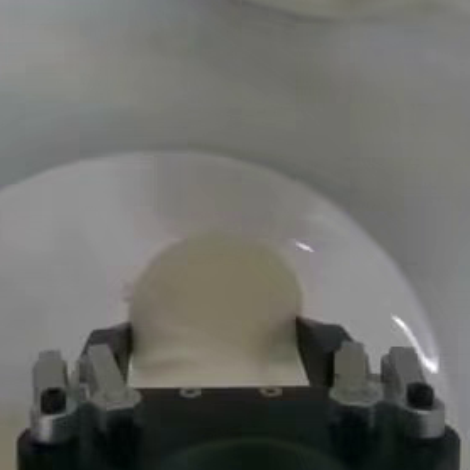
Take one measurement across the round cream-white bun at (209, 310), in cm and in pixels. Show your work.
Actual span: about 7.0 cm
Opposite edges: (129, 310), (301, 310)
Apparent span = 301 - 129 = 172 px
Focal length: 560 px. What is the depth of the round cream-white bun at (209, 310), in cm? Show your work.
Depth = focal length * actual span / apparent span = 560 * 7.0 / 172 = 22.8 cm
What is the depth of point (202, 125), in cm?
28.4
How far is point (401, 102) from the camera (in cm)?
31.5
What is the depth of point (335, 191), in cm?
30.3
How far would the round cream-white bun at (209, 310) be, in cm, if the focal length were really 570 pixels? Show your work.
Depth = focal length * actual span / apparent span = 570 * 7.0 / 172 = 23.2 cm
